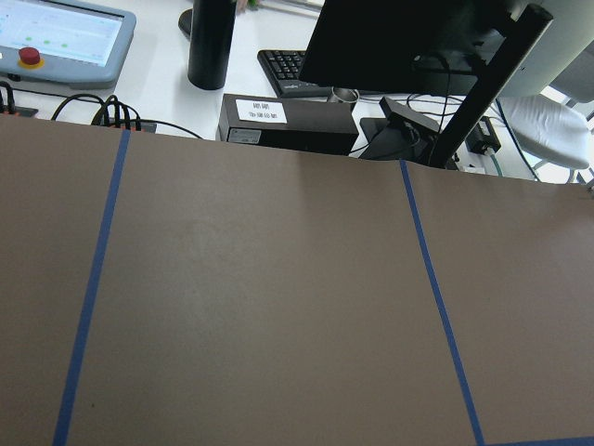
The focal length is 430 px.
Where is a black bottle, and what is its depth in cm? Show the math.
Location: (213, 16)
Edge pixels: (190, 42), (229, 45)
Span in the image = √((229 - 190)² + (45 - 42)²) = 39 px
Real span ≈ 6.6 cm
Distance from the camera = focal length × real span / span in the image = 430 × 6.6 / 39 = 72.8 cm
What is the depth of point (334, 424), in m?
0.418
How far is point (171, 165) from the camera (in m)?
0.543
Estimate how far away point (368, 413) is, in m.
0.432
